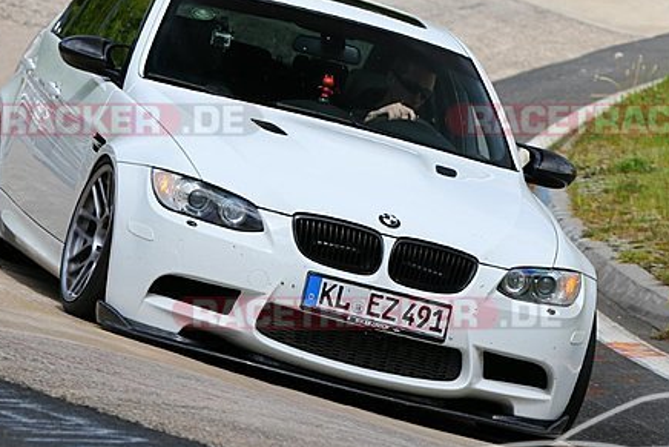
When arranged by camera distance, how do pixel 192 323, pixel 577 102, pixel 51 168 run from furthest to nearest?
pixel 577 102 > pixel 51 168 > pixel 192 323

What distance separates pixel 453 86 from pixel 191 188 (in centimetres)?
344

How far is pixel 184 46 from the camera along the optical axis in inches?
718

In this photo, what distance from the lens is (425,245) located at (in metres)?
15.6

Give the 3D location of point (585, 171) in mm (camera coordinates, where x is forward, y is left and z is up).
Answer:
(28436, -1804, 375)

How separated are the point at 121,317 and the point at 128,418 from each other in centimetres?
274

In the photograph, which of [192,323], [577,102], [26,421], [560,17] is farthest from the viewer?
[560,17]

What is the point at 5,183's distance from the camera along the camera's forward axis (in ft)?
64.0

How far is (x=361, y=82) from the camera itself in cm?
1844

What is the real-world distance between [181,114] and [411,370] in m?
1.96

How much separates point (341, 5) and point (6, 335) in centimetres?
488

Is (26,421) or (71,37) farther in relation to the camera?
(71,37)

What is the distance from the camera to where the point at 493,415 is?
16.0 meters

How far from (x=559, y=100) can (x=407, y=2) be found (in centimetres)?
544

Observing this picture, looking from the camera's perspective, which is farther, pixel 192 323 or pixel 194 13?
pixel 194 13

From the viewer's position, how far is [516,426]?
628 inches

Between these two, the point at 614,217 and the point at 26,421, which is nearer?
the point at 26,421

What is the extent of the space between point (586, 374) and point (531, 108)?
1732 cm

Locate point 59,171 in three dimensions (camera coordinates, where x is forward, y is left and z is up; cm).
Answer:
(1812, 126, 24)

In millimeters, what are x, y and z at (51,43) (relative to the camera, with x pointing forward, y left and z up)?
(20314, 1453, 922)

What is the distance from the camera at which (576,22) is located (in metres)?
40.4

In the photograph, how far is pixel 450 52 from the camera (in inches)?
766

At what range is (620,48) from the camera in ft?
129
